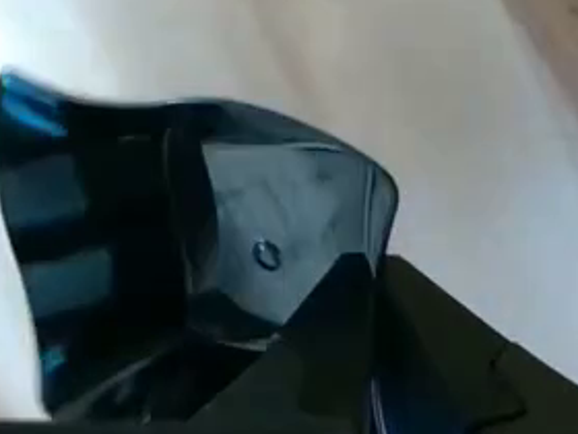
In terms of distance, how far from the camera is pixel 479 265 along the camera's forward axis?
0.216 meters

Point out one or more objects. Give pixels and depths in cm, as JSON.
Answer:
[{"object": "glossy black mini plate", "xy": [180, 244], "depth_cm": 13.0}]

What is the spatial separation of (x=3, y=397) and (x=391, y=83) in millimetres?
245

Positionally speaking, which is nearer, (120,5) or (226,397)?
(226,397)

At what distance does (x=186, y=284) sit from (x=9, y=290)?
0.201m

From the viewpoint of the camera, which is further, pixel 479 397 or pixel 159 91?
pixel 159 91

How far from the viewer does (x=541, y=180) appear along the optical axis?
199mm

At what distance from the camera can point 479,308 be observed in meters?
0.221

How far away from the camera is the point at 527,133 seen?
0.196 metres

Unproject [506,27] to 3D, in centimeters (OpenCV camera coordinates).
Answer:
(6.3, -5.5, 18.8)

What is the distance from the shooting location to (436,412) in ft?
0.234

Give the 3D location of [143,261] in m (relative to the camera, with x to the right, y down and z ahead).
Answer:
(-0.028, 0.008, 0.132)

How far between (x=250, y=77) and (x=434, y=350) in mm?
165

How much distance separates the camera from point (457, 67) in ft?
0.647

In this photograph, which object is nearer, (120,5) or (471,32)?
(471,32)

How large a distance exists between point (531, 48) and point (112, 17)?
143 mm

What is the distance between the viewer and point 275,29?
0.215 meters

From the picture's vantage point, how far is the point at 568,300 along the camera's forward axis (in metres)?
0.209
